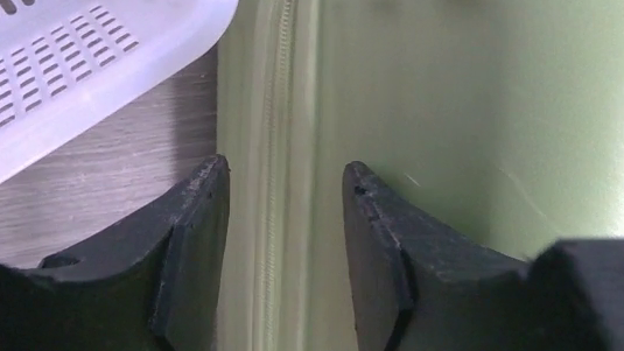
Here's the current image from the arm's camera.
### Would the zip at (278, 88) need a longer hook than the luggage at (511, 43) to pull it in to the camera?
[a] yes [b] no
a

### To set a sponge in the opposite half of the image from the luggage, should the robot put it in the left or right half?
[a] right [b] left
b

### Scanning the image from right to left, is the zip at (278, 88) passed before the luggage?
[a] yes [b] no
b

